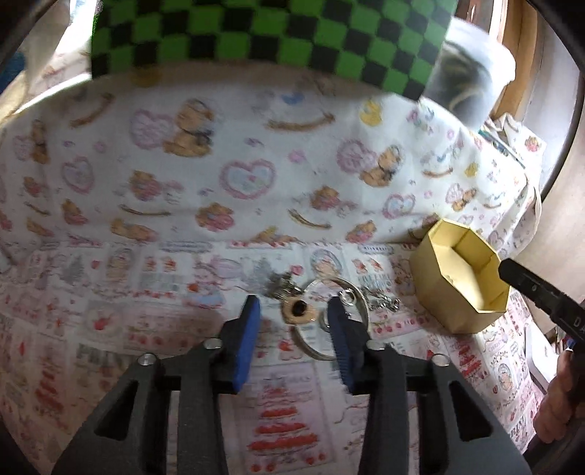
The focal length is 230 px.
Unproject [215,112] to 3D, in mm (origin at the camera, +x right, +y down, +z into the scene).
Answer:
(-40, -70, 100)

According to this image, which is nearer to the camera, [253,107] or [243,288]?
[253,107]

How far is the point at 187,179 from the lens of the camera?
128 millimetres

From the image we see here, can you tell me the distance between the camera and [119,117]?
0.272 feet

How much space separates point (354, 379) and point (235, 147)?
0.129 meters

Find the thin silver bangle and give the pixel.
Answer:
(356, 299)

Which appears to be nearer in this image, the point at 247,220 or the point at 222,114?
the point at 222,114

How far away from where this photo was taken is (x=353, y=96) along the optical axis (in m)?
0.104

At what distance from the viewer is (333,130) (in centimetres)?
12.1

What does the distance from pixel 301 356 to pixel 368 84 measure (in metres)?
0.157

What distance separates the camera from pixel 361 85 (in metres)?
0.098

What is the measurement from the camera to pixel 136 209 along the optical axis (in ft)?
0.439

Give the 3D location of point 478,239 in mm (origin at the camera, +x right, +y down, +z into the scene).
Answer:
(225, -5, 199)

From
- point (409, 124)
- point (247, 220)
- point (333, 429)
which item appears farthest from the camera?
point (247, 220)

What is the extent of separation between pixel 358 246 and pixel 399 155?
0.093 m

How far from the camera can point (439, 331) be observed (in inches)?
6.12

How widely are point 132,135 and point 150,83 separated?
1.31 inches

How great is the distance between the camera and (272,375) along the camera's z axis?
11.7cm
